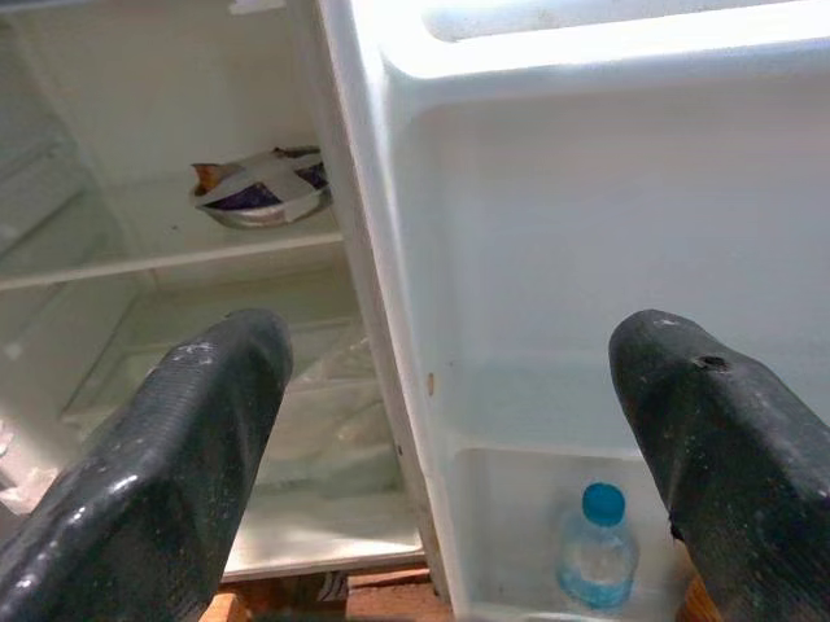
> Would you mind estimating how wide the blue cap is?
3.1 centimetres.
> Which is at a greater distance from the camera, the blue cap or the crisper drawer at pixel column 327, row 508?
The crisper drawer.
